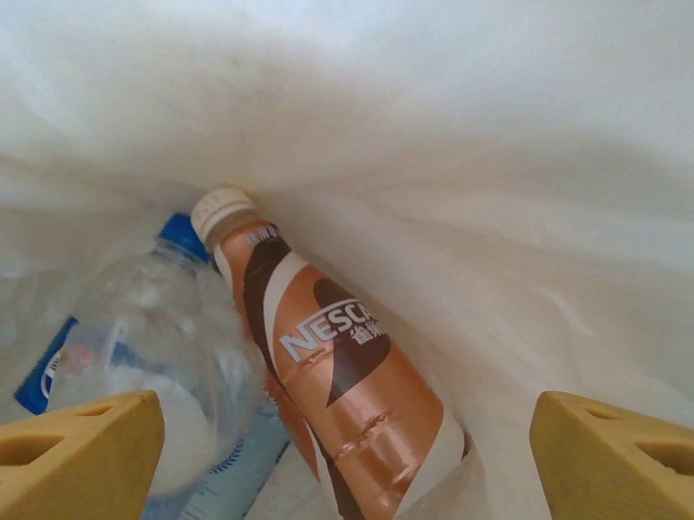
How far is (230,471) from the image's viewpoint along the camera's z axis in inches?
7.84

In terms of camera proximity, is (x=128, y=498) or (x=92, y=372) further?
(x=92, y=372)

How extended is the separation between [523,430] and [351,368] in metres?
0.060

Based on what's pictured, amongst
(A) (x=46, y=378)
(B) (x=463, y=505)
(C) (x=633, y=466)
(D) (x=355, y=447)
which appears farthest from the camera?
(A) (x=46, y=378)

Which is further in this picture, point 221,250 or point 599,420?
point 221,250

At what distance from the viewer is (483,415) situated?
0.155 m

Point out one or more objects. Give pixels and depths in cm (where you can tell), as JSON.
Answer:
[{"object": "white liner bag", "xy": [488, 163]}, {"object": "blue label", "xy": [40, 377], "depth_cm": 18.6}, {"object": "brown coffee bottle", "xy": [347, 379], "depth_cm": 14.2}]

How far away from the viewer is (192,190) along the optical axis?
174 millimetres

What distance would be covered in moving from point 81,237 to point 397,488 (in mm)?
170

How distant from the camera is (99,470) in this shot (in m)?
0.073

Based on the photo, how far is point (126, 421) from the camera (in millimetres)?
81

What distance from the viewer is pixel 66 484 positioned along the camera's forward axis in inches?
2.56

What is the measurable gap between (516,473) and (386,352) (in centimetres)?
6.0

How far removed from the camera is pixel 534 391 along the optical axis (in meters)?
0.134

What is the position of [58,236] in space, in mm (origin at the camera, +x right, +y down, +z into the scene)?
(-125, -9, 185)

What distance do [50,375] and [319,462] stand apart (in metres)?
0.127

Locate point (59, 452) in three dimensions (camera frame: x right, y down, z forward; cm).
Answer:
(-4.4, 3.0, 6.6)

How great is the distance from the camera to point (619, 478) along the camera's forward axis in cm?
6.6
